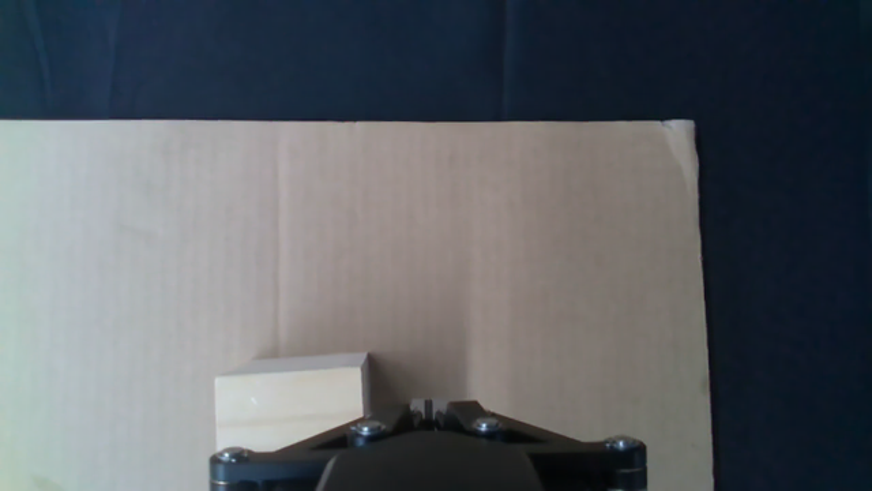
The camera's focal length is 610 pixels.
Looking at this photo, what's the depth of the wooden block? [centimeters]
25.3 centimeters.

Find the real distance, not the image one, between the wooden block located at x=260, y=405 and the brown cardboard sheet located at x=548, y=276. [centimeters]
15.9 centimeters.

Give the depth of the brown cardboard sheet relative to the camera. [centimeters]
32.8 centimeters.

